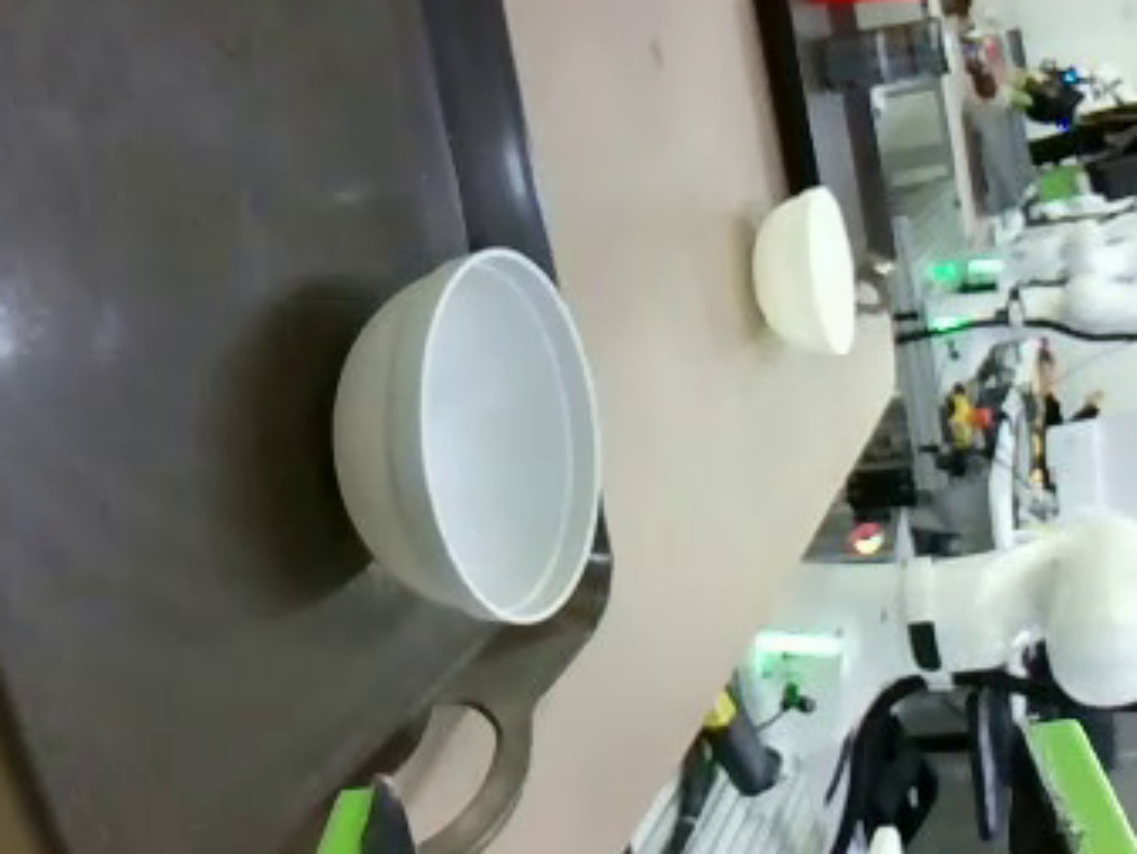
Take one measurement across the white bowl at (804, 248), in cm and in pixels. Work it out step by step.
Physical size ≈ 10.2 cm
Edge pixels: (804, 194), (804, 349)
Size in pixels = 349 − 194 = 155 px
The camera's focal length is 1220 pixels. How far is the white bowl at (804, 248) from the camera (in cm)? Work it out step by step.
Distance = focal length × physical size ÷ size in pixels = 1220 × 10.2 ÷ 155 = 80.3 cm
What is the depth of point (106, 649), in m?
0.260
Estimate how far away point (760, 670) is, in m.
1.129
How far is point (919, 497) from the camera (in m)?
2.982
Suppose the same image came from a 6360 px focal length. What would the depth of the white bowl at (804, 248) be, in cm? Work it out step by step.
Distance = focal length × physical size ÷ size in pixels = 6360 × 10.2 ÷ 155 = 418.5 cm
